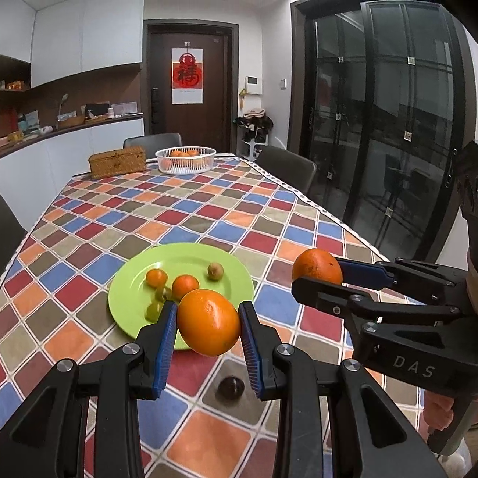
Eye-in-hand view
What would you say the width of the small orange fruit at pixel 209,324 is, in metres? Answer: I'd say 0.035 metres.
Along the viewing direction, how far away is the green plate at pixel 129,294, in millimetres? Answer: It's about 322 millimetres away.
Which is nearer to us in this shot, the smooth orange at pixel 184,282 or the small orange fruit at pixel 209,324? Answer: The small orange fruit, by the look of it.
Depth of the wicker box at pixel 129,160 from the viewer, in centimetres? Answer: 86.5 centimetres.
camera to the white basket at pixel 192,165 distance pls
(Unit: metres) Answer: About 0.864 metres.
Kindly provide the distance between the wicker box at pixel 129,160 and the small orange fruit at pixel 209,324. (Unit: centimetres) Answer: Best guess: 93.1 centimetres.
